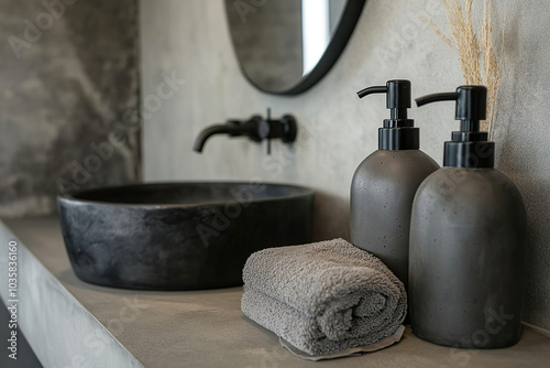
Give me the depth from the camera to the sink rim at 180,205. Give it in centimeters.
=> About 111.8 centimeters from the camera.
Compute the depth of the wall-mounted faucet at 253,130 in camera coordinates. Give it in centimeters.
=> Its depth is about 143.9 centimeters.
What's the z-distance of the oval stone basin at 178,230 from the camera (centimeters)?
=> The oval stone basin at 178,230 sits about 111.6 centimeters away.
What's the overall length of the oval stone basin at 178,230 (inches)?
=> Probably 12.0 inches.
